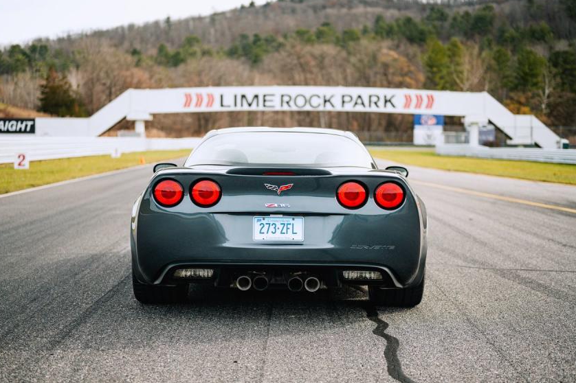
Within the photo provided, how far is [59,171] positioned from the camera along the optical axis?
69.1 ft

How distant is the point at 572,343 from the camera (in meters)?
3.64

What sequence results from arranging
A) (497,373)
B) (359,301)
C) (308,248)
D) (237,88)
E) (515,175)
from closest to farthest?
1. (497,373)
2. (308,248)
3. (359,301)
4. (515,175)
5. (237,88)

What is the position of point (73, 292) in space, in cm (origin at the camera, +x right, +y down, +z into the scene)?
(-168, 79, 484)

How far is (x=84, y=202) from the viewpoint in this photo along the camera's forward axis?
38.9 ft

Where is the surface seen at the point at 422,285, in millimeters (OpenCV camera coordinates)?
(922, 649, 4289)

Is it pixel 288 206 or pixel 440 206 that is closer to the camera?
pixel 288 206

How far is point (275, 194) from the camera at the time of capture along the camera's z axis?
3.92 m

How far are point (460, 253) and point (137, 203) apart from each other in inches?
151

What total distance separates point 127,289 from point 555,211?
855 cm

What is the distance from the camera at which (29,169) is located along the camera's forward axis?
21.5 metres

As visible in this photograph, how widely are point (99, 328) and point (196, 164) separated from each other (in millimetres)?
1410

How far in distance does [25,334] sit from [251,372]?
1.52m

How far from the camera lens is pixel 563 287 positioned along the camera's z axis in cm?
517

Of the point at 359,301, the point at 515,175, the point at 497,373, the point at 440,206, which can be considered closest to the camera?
the point at 497,373

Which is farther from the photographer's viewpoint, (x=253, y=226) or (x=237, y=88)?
(x=237, y=88)

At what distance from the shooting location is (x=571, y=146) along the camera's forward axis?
50618 mm

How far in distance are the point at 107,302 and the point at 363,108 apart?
40.5 meters

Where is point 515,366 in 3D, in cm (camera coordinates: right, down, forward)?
(117, 91, 322)

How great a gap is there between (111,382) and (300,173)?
5.71 ft

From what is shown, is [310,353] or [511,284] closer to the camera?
[310,353]

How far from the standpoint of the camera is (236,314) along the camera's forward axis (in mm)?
4250

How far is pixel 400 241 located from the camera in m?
4.01
